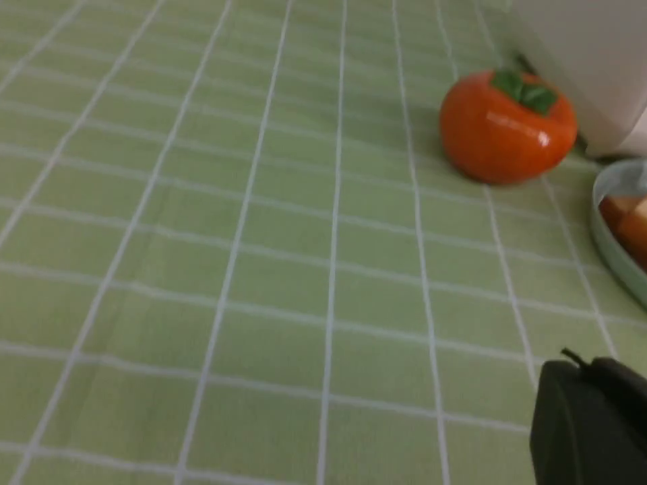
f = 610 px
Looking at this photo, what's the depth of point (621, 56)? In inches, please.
Estimated at 15.7 inches.
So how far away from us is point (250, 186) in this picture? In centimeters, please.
It's about 32.6 centimeters away.
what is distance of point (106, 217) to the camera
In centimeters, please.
It's roughly 28.4 centimeters from the lens.
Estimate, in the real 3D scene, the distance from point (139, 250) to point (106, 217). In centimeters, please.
Close to 2.6 centimeters.
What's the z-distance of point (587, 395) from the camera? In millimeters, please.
The depth is 99 millimeters.
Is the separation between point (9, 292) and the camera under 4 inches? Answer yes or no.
no
